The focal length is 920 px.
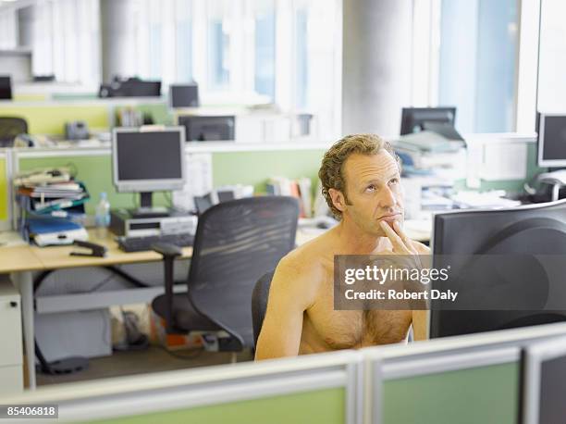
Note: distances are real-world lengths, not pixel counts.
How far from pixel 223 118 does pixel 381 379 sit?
5.28 m

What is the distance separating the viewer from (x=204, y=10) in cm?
1348

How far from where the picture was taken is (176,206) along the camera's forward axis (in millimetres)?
4555

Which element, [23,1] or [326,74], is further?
[23,1]

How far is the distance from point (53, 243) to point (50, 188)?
0.85 ft

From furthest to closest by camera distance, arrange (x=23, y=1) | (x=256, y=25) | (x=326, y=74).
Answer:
1. (x=23, y=1)
2. (x=256, y=25)
3. (x=326, y=74)

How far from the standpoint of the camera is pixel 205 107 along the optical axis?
886 centimetres

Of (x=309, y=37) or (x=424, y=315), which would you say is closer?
(x=424, y=315)

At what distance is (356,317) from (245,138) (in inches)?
193

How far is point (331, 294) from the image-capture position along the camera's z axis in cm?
205

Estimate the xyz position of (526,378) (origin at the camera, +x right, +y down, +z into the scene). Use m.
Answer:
(0.32, 0.22, 1.22)

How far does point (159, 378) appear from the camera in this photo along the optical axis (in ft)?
3.60

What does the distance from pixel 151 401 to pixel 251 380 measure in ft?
0.42

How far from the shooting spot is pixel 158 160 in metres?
4.42

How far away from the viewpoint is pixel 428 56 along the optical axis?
7.93 meters

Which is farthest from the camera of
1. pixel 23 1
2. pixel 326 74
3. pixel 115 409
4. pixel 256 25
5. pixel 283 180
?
pixel 23 1

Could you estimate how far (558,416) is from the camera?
1291 mm

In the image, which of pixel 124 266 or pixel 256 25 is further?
pixel 256 25

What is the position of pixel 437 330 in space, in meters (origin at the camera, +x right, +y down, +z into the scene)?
(0.25, 0.19, 1.49)

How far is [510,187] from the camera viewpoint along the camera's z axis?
5004mm

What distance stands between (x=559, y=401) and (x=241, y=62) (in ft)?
36.7

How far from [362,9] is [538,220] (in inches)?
195

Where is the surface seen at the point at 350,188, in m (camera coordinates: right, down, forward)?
(0.15, -0.05, 2.06)
